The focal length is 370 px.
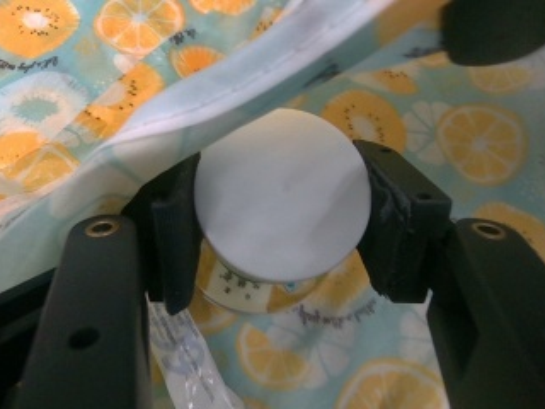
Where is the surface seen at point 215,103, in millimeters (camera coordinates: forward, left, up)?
(69, 11, 19)

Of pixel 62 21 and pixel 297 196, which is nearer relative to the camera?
pixel 297 196

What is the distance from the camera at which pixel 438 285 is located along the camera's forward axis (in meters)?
0.078

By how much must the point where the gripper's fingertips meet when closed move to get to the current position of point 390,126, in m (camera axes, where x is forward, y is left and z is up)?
(0.102, -0.067, 0.038)

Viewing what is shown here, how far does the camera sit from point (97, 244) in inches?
2.66

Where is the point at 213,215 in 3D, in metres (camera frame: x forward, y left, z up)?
(0.075, 0.012, -0.002)

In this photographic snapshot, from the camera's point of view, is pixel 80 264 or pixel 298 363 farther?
pixel 298 363

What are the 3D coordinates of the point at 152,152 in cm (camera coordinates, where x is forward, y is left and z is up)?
(6.5, 2.2, 0.9)

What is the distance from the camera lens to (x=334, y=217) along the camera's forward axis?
7.9 centimetres

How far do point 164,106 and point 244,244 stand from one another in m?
0.031

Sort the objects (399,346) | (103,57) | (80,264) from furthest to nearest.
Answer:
(103,57)
(399,346)
(80,264)

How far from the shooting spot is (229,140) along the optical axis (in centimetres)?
8.1

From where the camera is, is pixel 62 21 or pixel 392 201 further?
pixel 62 21

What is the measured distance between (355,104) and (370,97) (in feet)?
0.034

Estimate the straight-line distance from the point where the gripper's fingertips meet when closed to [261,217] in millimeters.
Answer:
33

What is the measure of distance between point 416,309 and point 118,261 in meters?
0.152

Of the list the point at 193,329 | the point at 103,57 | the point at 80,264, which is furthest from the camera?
the point at 103,57

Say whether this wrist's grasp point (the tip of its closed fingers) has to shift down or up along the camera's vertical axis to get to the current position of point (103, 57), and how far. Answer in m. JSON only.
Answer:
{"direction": "up", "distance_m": 0.075}

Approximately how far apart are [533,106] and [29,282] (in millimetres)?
246

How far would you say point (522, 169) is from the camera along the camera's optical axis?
208 millimetres

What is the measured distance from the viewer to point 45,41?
19.1cm

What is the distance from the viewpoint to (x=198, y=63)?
6.78 inches

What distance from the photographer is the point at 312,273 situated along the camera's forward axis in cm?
7.5

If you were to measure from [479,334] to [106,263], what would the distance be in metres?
0.063

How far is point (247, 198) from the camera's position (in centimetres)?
7.7

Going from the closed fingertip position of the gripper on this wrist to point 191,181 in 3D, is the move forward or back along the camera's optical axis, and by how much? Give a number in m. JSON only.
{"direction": "back", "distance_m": 0.027}
